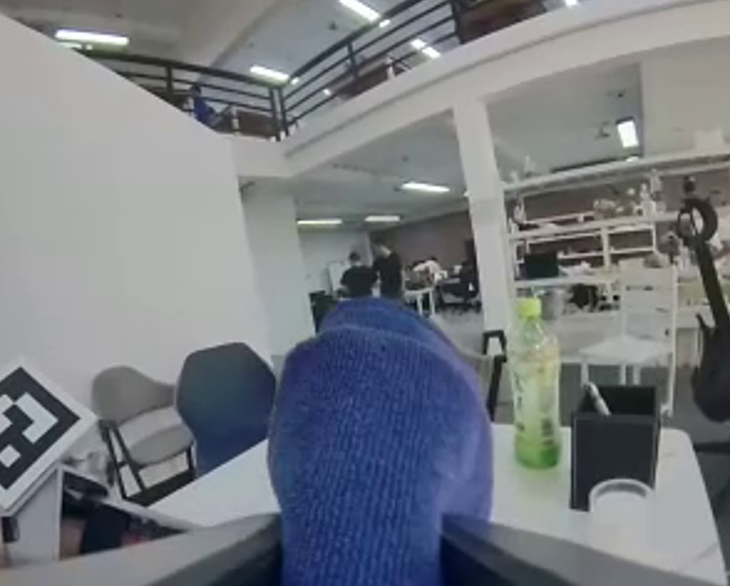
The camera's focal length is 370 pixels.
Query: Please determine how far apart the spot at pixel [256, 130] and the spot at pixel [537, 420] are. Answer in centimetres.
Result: ~511.4 centimetres.
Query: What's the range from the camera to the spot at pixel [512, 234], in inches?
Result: ~119.3 inches.
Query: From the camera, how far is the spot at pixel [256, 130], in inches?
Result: ~184.6 inches.
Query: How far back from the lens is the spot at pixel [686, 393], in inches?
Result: ~79.4 inches.
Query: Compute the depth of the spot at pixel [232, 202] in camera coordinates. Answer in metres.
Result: ~2.336 metres.
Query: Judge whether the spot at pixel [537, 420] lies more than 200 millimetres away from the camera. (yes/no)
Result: Yes.
